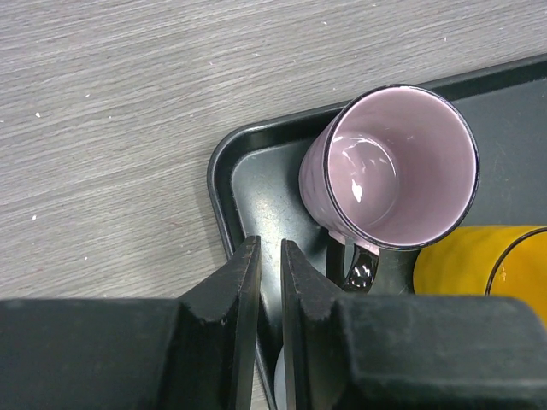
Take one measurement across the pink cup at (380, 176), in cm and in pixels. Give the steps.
Real span ≈ 8.3 cm
Edge pixels: (337, 115), (428, 243)
Span in the image = √((428 − 337)² + (243 − 115)²) = 157 px
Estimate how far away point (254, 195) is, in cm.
25.2
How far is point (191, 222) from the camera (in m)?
0.247
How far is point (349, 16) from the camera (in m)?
0.265
